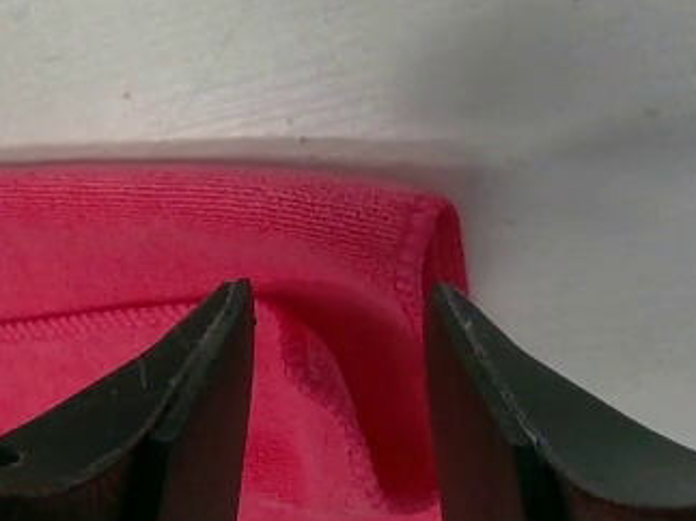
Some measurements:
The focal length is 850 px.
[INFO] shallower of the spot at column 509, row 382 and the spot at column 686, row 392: the spot at column 509, row 382
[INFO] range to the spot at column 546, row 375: 10.4cm
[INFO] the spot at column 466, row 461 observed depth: 10.5cm
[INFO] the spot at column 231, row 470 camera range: 12.4cm
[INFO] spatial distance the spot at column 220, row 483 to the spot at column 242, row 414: 2.0cm
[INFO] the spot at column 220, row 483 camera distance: 11.5cm
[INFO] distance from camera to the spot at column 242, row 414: 13.4cm
